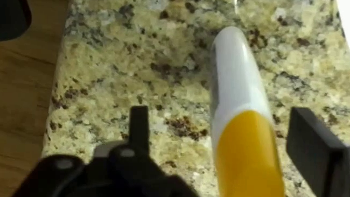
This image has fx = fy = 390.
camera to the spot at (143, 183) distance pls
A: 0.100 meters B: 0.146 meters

A

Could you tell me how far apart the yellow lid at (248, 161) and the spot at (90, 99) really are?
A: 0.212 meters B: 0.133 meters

B

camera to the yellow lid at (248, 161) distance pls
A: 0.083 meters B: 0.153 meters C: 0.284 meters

B

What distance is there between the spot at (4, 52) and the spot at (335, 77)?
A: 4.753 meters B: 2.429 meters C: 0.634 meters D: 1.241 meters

D

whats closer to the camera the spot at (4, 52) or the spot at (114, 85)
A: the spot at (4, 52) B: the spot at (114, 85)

B

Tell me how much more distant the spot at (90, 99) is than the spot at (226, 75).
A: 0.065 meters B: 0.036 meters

A

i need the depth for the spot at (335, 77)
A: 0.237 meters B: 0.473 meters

A

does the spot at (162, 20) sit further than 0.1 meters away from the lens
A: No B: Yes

B

